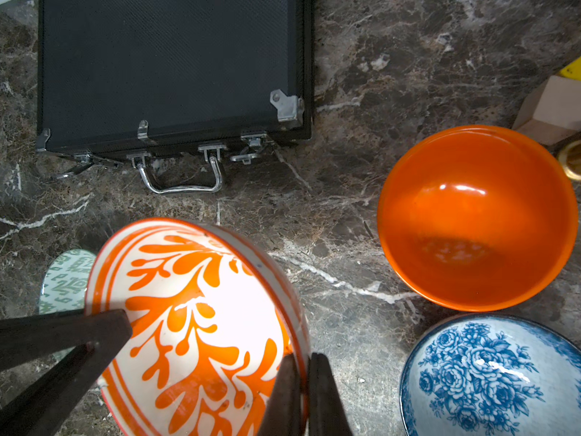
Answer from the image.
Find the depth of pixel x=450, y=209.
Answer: approximately 189 millimeters
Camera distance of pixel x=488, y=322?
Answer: approximately 174 millimeters
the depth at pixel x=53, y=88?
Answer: approximately 272 millimeters
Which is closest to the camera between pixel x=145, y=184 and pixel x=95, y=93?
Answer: pixel x=95, y=93
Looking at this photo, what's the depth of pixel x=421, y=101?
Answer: approximately 216 millimeters
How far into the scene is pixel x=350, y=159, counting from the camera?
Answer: approximately 234 millimeters
